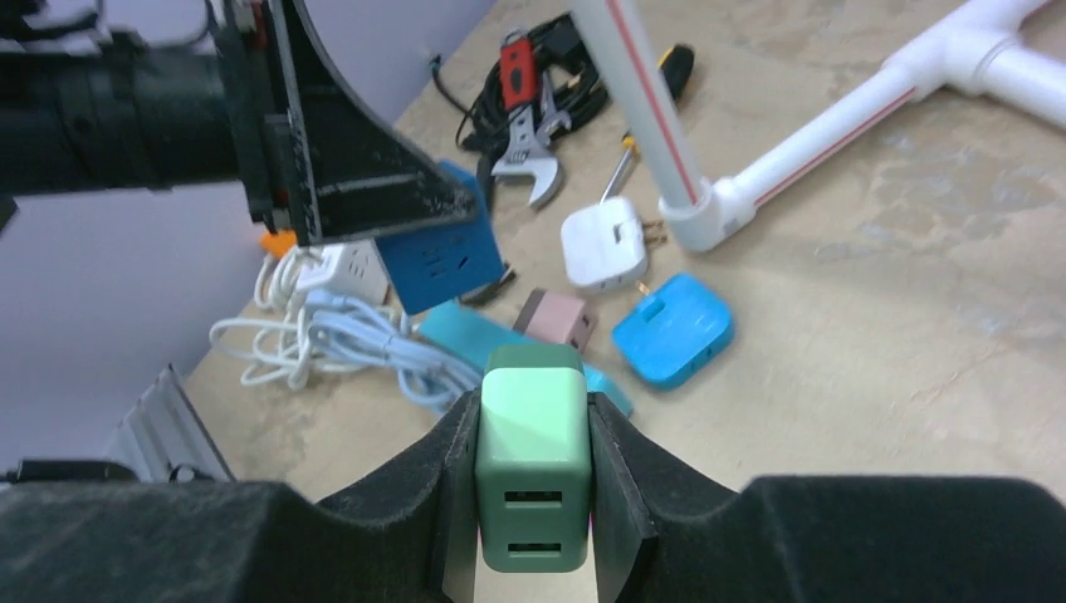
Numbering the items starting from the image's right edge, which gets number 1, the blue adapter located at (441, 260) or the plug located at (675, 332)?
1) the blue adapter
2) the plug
2

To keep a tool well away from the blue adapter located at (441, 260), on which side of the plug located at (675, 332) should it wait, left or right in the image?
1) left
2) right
2

